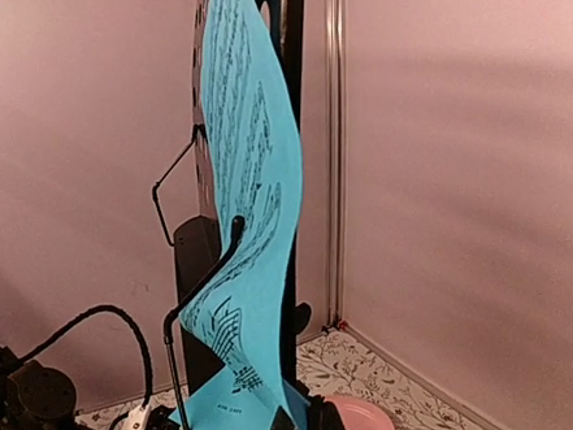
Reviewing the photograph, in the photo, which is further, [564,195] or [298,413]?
[564,195]

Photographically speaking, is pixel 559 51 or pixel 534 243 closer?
pixel 559 51

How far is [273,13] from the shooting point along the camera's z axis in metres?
0.119

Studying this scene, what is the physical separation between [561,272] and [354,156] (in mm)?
499

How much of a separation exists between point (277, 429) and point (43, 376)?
1.244ft

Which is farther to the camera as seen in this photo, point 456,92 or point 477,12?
point 456,92

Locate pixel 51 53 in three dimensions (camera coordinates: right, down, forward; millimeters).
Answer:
(-393, -262, 630)

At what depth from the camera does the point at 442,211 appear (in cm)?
73.9

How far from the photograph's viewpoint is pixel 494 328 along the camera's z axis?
675 millimetres

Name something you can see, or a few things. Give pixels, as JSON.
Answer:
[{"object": "blue sheet", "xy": [250, 224]}]

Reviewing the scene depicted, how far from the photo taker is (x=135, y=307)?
83.5 centimetres

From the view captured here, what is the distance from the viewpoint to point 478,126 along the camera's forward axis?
2.084 feet

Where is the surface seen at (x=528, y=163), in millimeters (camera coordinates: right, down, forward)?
(349, -72, 571)

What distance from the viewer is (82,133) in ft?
2.286

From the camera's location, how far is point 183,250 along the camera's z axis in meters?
0.442

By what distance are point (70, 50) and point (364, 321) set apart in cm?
83.5

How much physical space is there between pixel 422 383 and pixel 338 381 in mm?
173

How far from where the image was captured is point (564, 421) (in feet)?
1.848
